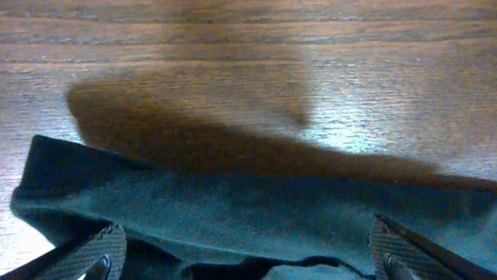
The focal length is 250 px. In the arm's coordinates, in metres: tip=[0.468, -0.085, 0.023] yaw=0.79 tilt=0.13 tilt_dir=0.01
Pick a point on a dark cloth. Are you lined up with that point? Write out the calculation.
Dark cloth: at (216, 225)
Spot straight below the gripper: (242, 184)
Offset right in the picture ≈ -0.013 m
Offset up in the picture ≈ -0.017 m
Picture right, in the arm's axes = (cos(yaw), sin(yaw)) = (cos(0.79), sin(0.79)) = (0.704, 0.710)
Picture up, in the arm's axes = (-sin(yaw), cos(yaw)) = (-0.710, 0.704)
Move = offset right * picture right + offset up * picture up = -0.013 * (0.704, 0.710) + (-0.017) * (-0.710, 0.704) = (0.003, -0.021) m
Goal = tip + move = (0.468, -0.085) + (0.003, -0.021) = (0.471, -0.106) m
Length of the move = sqrt(0.003^2 + (-0.021)^2) = 0.021 m
Lined up (within 0.02 m)? 0.021 >= 0.02, so no
